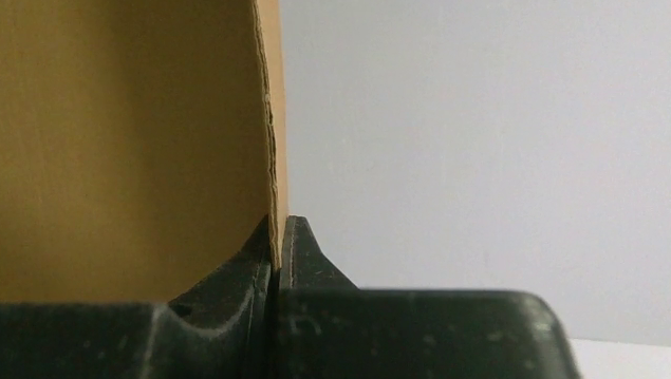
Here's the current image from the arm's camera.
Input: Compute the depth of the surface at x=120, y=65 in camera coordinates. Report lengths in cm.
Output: 16 centimeters.
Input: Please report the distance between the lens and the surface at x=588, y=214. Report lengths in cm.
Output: 57 centimeters.
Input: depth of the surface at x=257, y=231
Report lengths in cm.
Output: 12 centimeters.
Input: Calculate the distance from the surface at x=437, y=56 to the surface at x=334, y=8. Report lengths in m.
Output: 0.12 meters.
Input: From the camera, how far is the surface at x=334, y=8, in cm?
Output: 49 centimeters.
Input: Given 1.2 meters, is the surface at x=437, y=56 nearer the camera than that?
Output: Yes.
